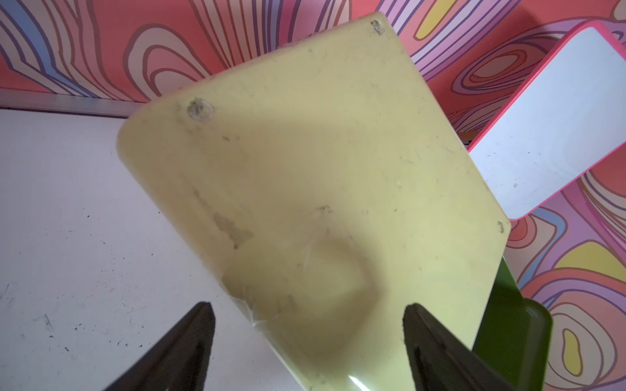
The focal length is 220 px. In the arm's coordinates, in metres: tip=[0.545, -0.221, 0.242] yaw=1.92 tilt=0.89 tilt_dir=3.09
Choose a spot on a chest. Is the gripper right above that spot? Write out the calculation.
Chest: pixel (321, 186)
Going straight down, the gripper lands at: (314, 316)
Error right in the image ≈ 0.001 m
Error up in the image ≈ 0.054 m
Image right, in the arm's axes = (cos(yaw), sin(yaw)) = (cos(1.92), sin(1.92)) = (-0.342, 0.940)
Image up, in the arm's axes = (-sin(yaw), cos(yaw)) = (-0.940, -0.342)
Move = error right × image right + error up × image up = 0.001 × (-0.342, 0.940) + 0.054 × (-0.940, -0.342) = (-0.051, -0.018) m
Goal = tip + move = (0.545, -0.221) + (-0.051, -0.018) = (0.494, -0.239) m
Distance to move = √((-0.051)² + (-0.018)²) = 0.054 m
Lined up (within 0.02 m)? 0.054 ≥ 0.02, so no
